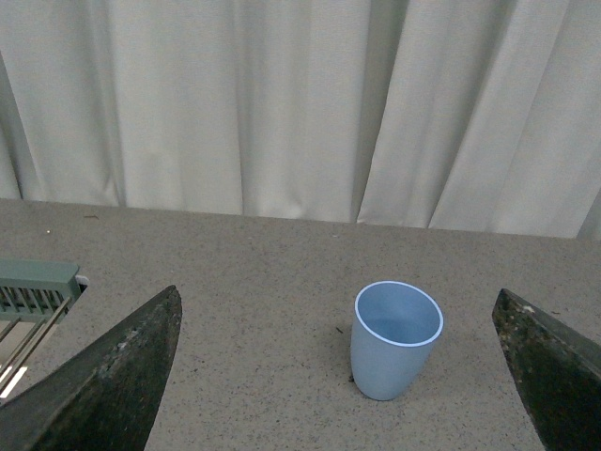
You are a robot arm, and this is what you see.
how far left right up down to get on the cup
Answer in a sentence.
To face the cup head-on, the hand should translate 9.2 centimeters to the right and 21.3 centimeters down.
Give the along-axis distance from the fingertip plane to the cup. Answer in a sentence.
The forward offset of the cup from the gripper's fingertips along the gripper's pointing direction is 21.0 centimeters.
